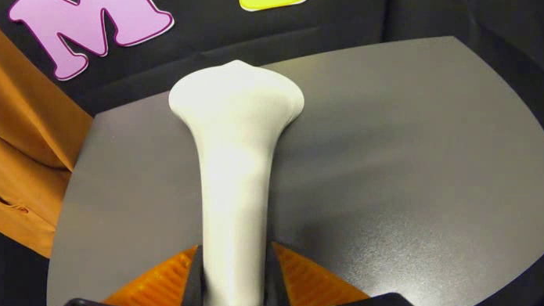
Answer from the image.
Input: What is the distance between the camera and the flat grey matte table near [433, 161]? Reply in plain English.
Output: From the lens, the flat grey matte table near [433, 161] is about 17.0 cm away.
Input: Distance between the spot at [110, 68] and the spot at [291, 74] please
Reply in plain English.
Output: The distance separating the spot at [110, 68] and the spot at [291, 74] is roughly 52.4 cm.
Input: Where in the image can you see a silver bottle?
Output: I don't see the silver bottle anywhere in the frame.
